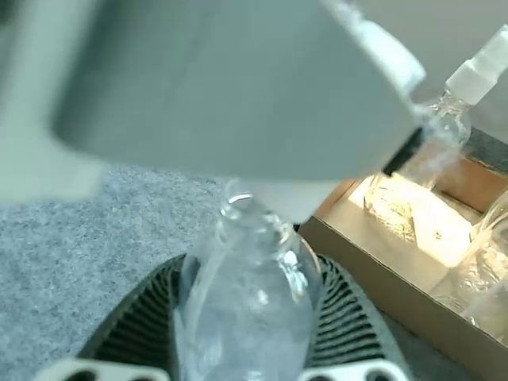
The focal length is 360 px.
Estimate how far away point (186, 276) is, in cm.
10.3
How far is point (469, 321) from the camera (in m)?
0.189
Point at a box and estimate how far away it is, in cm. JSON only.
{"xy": [346, 222], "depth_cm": 27.7}
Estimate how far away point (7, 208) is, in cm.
23.8
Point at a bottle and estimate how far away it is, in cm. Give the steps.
Pixel: (251, 282)
Opposite edges: (180, 276), (320, 295)
Size in pixels = sqrt((320 - 180)^2 + (295 - 276)^2) = 141 px
Actual size: about 4.0 cm
Depth = focal length * actual size / size in pixels = 360 * 4.0 / 141 = 10.2 cm
